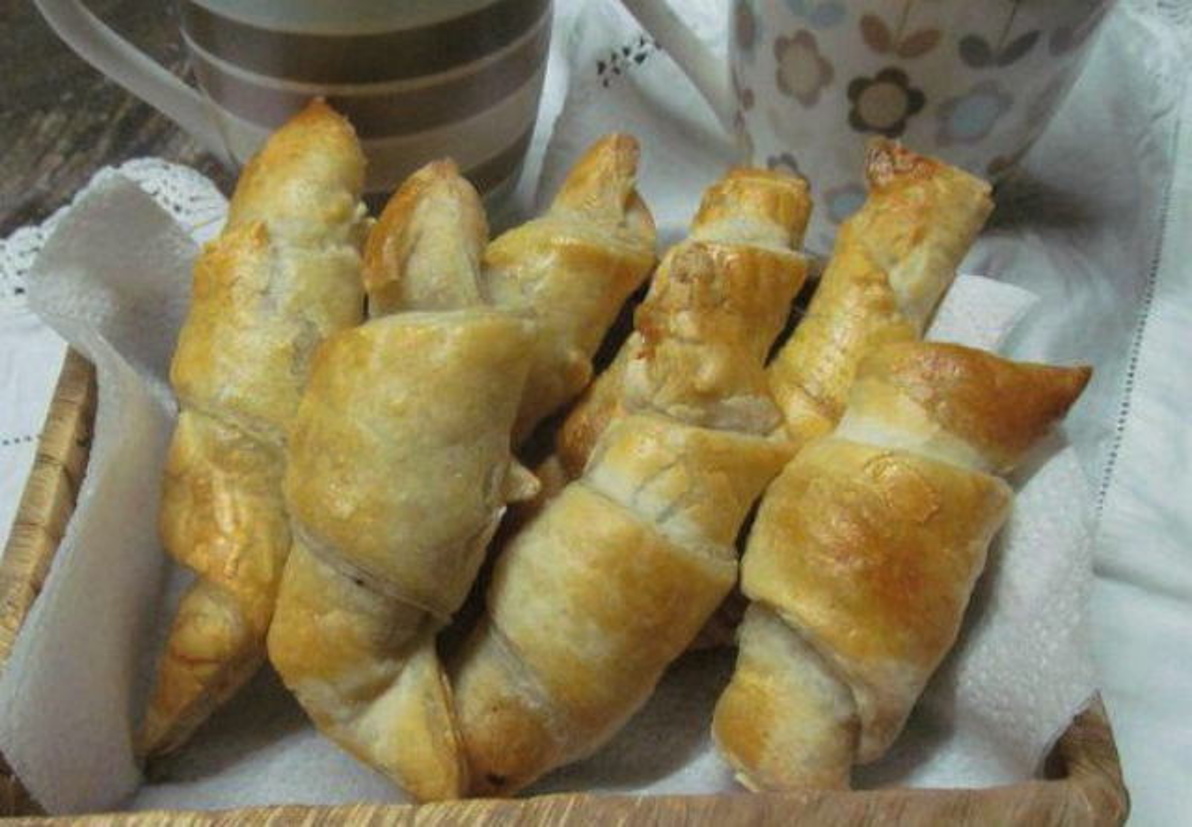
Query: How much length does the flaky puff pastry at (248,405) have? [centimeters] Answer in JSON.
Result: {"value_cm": 13.0}
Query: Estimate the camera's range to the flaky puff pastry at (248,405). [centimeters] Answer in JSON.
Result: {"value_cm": 39.3}
